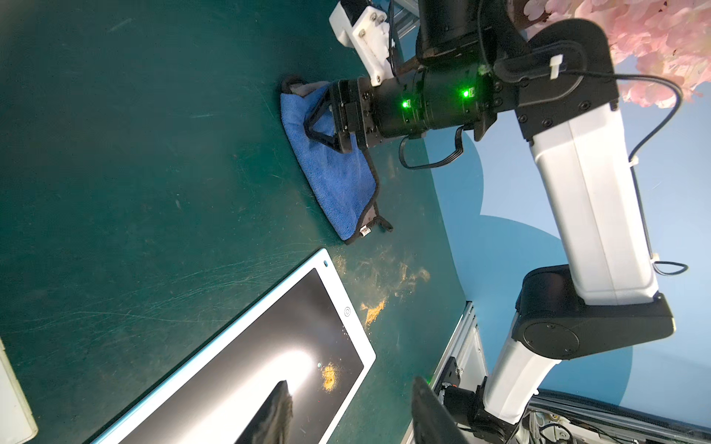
quick check: the surface at (399, 298) or the surface at (196, 187) closer to cam? Format: JSON
Answer:
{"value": "surface at (196, 187)"}
What's the difference between how far the surface at (626, 417) is and how far the surface at (599, 255) is from the camera in centimeters? Roughly is fine. Format: JSON
Answer:
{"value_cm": 39}
Is it the case that the surface at (350, 22) lies farther from the camera than the surface at (578, 59)? Format: JSON
Answer:
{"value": true}
From the camera, how far is the surface at (581, 86) in centimeters? Roughly is fine. Format: JSON
Answer:
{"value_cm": 17}
Say how far the surface at (626, 417) is from the surface at (196, 187). (in centimeters) Roughly is fine. Format: JSON
Answer:
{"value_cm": 102}
